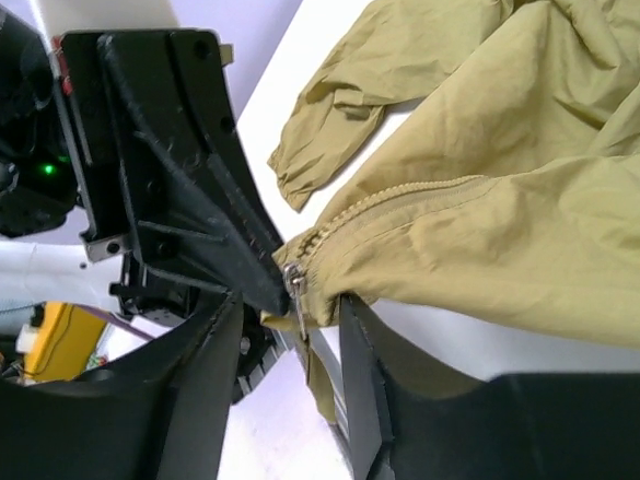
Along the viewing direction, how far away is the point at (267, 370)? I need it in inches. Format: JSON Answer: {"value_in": 18.3}
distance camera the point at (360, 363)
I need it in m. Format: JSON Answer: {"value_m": 0.108}
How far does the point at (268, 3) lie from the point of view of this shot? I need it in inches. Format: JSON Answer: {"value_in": 26.0}
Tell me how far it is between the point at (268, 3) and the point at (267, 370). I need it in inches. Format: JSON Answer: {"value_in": 21.4}
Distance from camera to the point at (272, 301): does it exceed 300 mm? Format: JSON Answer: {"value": false}
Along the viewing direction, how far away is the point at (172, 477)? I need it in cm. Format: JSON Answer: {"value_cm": 8.0}
